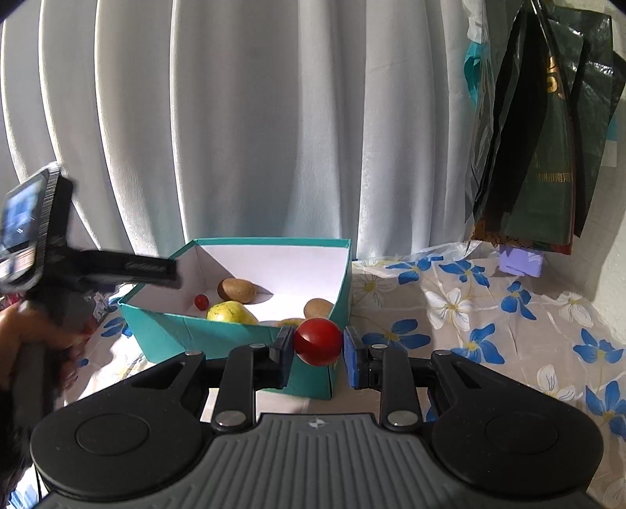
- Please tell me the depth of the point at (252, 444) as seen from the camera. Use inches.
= 1.9
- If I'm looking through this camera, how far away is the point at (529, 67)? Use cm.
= 20.9
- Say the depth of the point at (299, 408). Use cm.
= 30.3
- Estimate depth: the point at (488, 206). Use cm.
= 36.2
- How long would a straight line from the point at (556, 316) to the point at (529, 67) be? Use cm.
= 38.4
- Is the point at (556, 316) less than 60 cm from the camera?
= Yes
